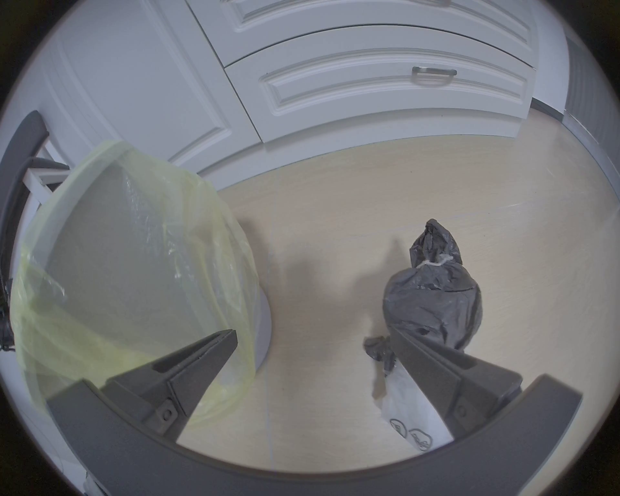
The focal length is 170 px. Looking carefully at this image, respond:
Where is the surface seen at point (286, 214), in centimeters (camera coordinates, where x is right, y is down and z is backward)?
(-4.4, -6.5, -32.0)

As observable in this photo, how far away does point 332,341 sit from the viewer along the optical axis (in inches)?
7.56

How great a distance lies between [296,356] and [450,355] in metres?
0.190

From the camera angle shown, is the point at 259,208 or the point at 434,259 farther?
the point at 259,208

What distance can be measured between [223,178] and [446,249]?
20.11 inches

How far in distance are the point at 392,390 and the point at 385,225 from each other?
21.6 cm

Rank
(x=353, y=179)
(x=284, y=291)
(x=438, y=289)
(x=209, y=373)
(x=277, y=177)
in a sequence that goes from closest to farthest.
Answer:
(x=209, y=373) → (x=438, y=289) → (x=284, y=291) → (x=353, y=179) → (x=277, y=177)

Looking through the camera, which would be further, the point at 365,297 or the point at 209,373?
the point at 365,297

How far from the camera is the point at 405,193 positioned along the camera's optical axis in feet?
0.866

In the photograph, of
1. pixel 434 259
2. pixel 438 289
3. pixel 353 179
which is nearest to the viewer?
pixel 438 289

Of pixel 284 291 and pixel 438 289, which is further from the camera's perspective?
pixel 284 291

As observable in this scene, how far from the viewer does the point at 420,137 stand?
0.330 m

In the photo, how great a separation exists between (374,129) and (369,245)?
0.291m

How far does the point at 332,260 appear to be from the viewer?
24.7 cm

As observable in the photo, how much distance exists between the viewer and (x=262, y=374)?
19.2cm

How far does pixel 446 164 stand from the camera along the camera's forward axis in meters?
0.268

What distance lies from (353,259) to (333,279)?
42 mm

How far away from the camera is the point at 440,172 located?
10.36 inches

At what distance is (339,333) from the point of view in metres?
0.194

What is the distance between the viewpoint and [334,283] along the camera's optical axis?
0.229 meters

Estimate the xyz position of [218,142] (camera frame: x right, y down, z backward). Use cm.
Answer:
(-21.3, -24.6, -32.0)

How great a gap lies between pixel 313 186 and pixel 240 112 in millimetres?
224

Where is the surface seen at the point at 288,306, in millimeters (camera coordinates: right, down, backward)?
(-30, 84, -231)
